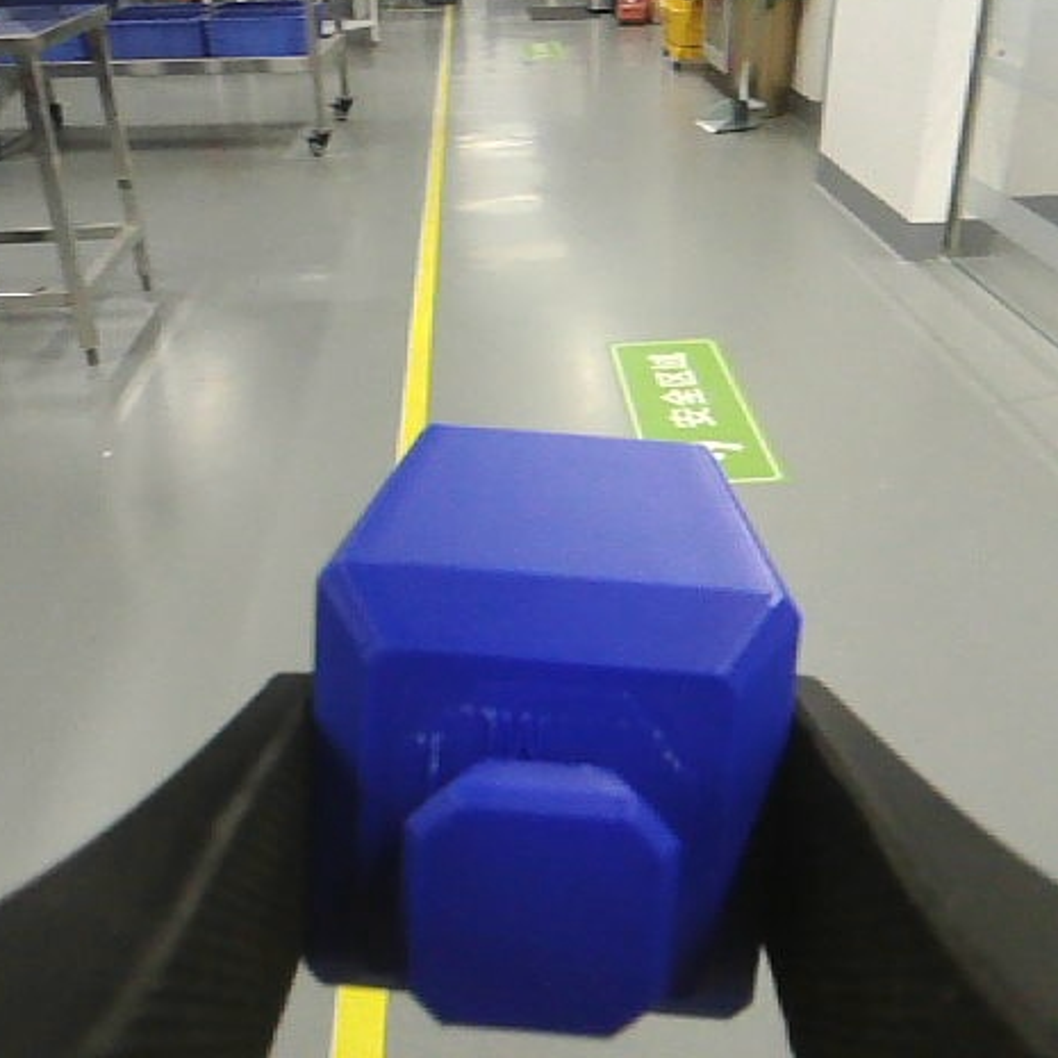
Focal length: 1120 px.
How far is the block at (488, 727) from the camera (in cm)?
10.7
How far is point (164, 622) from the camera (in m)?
1.85
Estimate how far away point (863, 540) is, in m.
2.03
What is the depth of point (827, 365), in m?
2.73
